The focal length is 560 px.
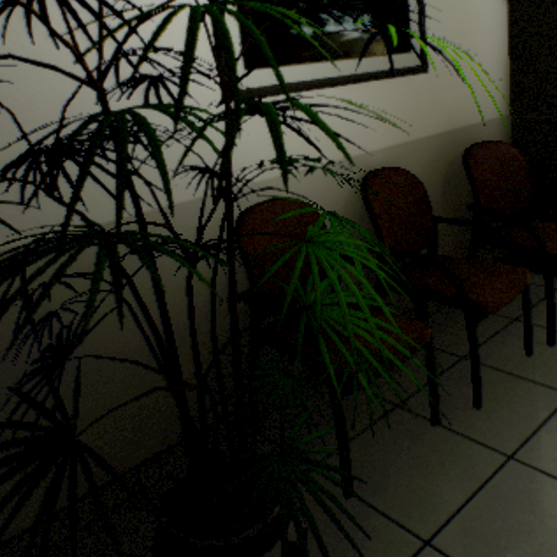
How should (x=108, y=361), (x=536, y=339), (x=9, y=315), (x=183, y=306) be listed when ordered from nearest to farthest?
(x=9, y=315) → (x=108, y=361) → (x=183, y=306) → (x=536, y=339)

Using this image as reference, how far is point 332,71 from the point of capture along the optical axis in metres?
2.39

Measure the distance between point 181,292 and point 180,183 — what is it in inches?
16.1

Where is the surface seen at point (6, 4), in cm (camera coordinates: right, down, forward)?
(-71, -71, 137)

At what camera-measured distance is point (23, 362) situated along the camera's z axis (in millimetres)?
1823

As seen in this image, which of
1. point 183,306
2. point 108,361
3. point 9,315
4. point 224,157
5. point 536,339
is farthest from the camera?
point 536,339

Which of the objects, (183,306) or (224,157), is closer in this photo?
(224,157)

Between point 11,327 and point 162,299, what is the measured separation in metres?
0.69

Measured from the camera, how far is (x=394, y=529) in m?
1.89

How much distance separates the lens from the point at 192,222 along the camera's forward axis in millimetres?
2103

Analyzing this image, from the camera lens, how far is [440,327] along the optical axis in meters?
3.08

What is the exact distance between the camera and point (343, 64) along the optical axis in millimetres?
2419

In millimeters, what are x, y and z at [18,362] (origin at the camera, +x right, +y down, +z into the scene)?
(-806, 243, 1813)

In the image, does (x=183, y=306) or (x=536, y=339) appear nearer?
(x=183, y=306)

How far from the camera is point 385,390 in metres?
2.59

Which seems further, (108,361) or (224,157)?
(108,361)

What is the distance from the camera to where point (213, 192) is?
6.55 ft

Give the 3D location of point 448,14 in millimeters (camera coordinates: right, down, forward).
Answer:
(925, -1439, 2856)

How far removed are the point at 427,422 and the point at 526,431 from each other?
1.19 ft

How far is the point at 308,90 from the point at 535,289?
196cm

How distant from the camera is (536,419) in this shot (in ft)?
7.50

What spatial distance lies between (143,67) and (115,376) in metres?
1.08

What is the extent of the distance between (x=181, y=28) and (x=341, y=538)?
5.79 ft
